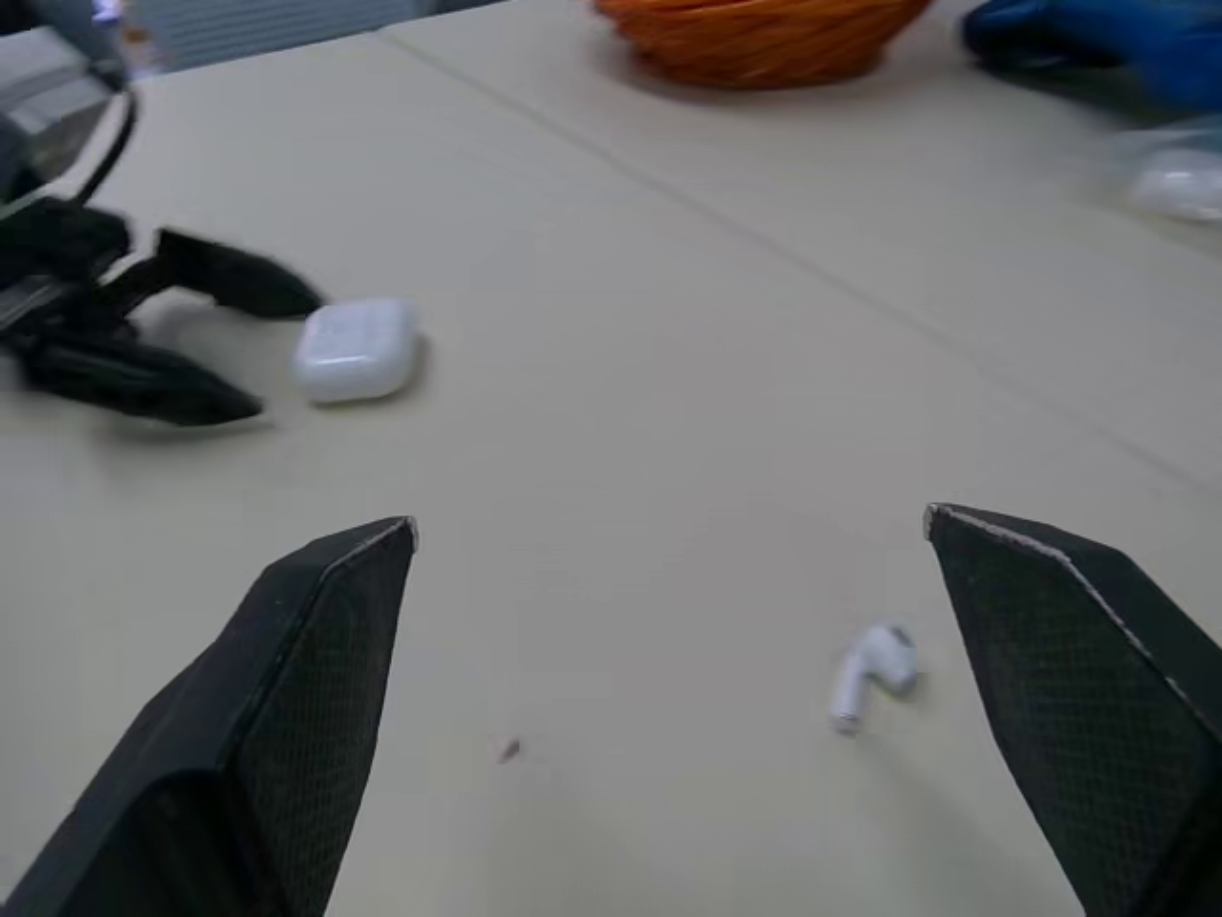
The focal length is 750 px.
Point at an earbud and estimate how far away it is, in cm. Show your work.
Position in the image: (875, 669)
Edges: (830, 704), (911, 643)
Apparent size = sqrt((911 - 830)^2 + (704 - 643)^2) = 101 px
Actual size ≈ 2.5 cm
Distance from the camera = focal length * actual size / apparent size = 750 * 2.5 / 101 = 18.6 cm
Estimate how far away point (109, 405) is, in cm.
27.1
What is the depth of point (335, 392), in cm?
27.8
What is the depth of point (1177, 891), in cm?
6.2
